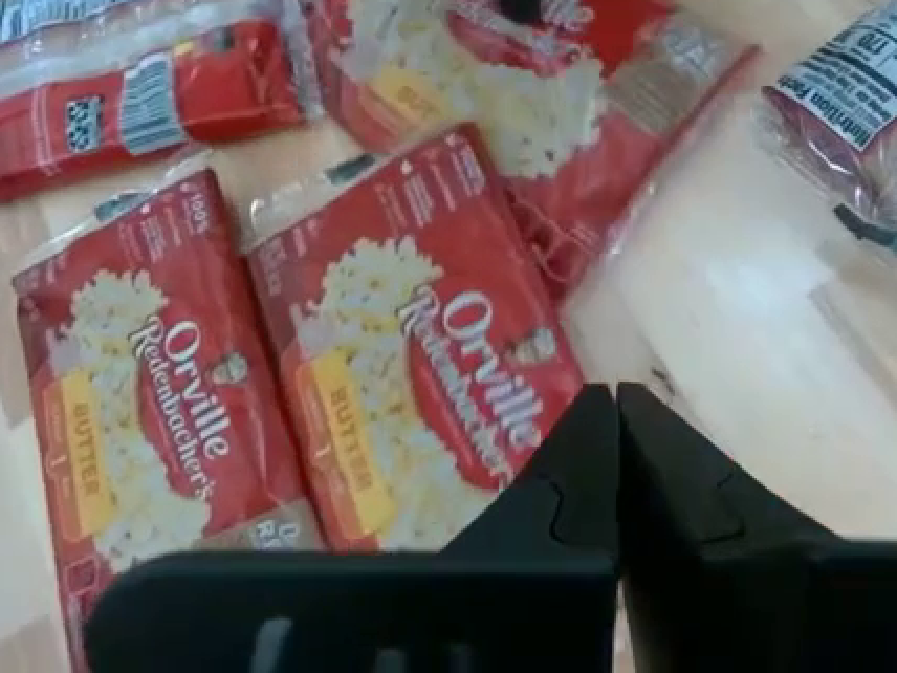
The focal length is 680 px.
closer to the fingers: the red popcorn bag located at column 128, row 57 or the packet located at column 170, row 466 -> The answer is the packet.
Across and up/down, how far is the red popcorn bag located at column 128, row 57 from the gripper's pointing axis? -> Move 18.2 cm to the left and 5.1 cm up.
